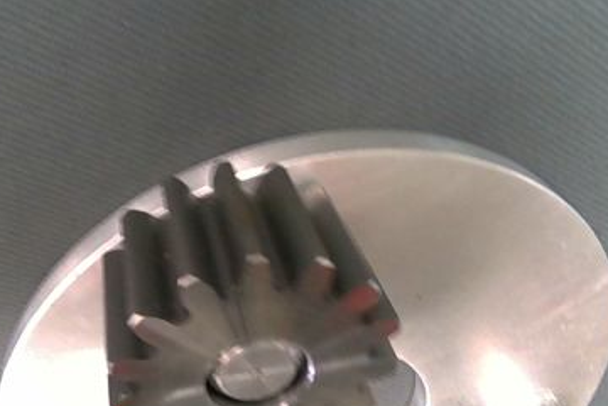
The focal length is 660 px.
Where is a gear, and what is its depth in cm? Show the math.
Pixel: (252, 318)
Edge pixels: (105, 324), (390, 305)
Size in pixels = √((390 − 105)² + (324 − 305)²) = 286 px
Real size ≈ 4.2 cm
Depth = focal length × real size ÷ size in pixels = 660 × 4.2 ÷ 286 = 9.7 cm
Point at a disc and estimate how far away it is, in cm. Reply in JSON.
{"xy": [495, 276], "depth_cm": 13.0}
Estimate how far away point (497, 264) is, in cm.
12.8
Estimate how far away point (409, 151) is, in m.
0.109
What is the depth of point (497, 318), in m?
0.137
